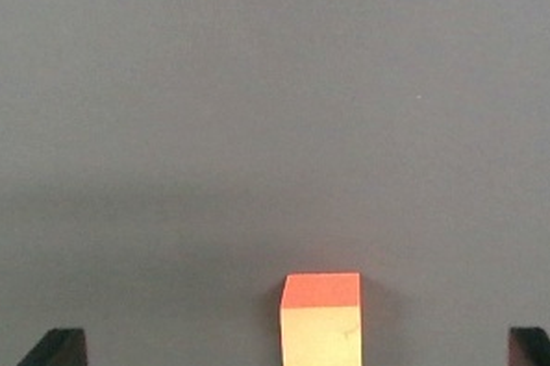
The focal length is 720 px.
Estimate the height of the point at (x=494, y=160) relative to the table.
It's 0 mm up.
